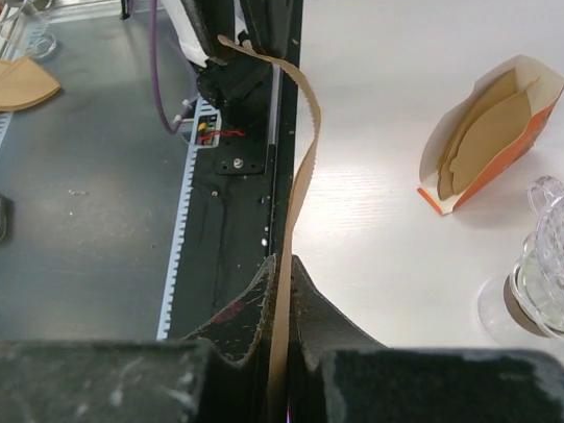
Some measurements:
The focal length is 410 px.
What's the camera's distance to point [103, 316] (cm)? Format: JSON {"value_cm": 52.3}
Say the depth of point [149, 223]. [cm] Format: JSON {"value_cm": 56.5}
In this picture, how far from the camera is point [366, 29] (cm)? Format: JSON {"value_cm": 62.9}
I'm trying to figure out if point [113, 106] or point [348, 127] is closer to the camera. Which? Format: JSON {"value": "point [348, 127]"}
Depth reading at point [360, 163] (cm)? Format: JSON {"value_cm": 53.8}
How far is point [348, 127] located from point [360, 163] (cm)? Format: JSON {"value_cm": 5.9}
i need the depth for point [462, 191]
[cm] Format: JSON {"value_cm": 47.8}
